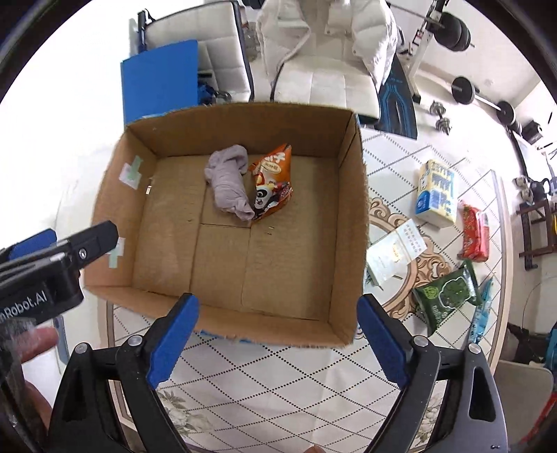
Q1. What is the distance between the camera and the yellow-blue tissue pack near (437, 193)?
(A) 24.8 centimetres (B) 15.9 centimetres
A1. A

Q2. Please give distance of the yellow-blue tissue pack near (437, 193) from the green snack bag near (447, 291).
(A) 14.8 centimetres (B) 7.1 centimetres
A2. A

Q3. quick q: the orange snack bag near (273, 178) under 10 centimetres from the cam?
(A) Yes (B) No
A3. B

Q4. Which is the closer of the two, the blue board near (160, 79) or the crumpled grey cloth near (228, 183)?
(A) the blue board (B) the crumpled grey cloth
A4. B

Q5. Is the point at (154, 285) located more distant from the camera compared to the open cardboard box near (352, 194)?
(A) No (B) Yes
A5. B

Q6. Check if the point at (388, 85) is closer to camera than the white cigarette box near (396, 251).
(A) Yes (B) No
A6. B

